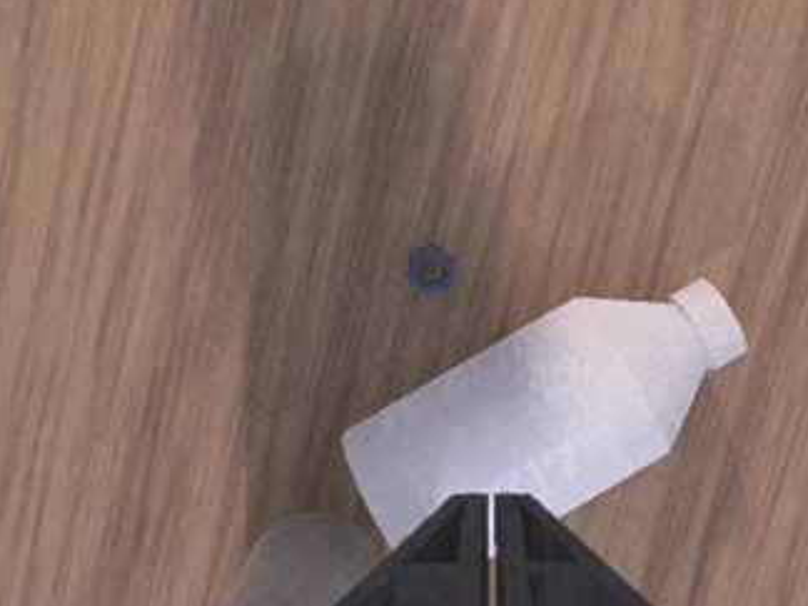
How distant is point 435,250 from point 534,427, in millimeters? 78
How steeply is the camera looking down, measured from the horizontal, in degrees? 80
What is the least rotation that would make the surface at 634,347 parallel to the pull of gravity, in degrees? 46
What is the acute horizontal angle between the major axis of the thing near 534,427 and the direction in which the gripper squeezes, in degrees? 29
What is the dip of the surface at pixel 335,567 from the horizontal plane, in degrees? 84
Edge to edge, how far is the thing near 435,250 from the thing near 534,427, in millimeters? 27
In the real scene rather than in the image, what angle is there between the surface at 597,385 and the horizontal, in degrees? 21
